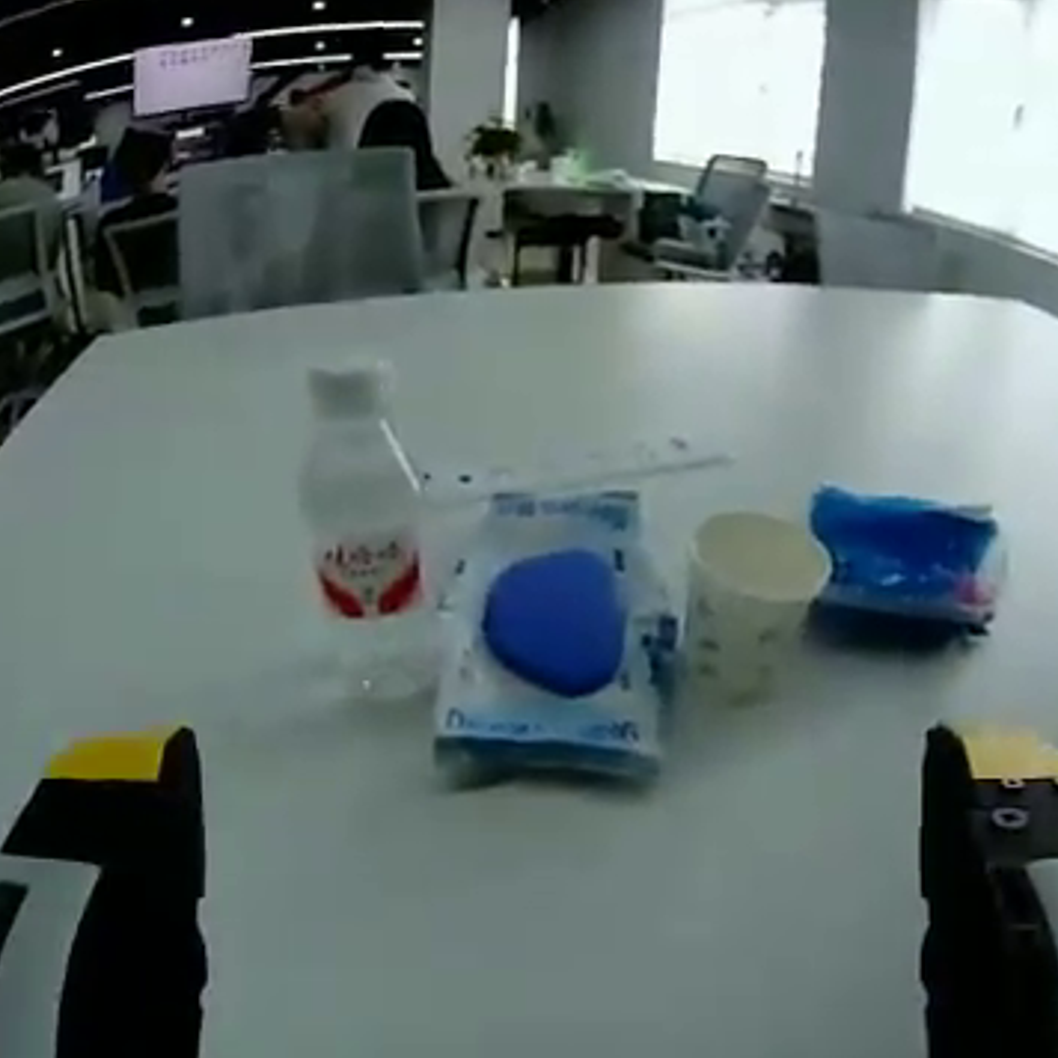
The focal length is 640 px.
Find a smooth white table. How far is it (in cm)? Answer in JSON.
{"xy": [117, 578], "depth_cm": 36.4}
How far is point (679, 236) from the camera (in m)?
2.833
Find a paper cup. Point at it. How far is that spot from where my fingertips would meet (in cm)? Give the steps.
Where the fingertips would meet: at (581, 684), depth ≈ 12.4 cm
Paper cup: at (753, 598), depth ≈ 27.6 cm
Ahead = object depth − fingertip depth = 27.6 − 12.4 = 15.2 cm
Right of the fingertips ≈ 7.5 cm
Down from the fingertips ≈ 2.2 cm
Distance = √(ahead² + right² + down²) = √(15.2² + 7.5² + 2.2²) = 17.1 cm
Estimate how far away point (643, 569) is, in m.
0.385
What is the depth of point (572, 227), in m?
2.902
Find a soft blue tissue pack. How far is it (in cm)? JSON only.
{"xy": [910, 551], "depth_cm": 35.4}
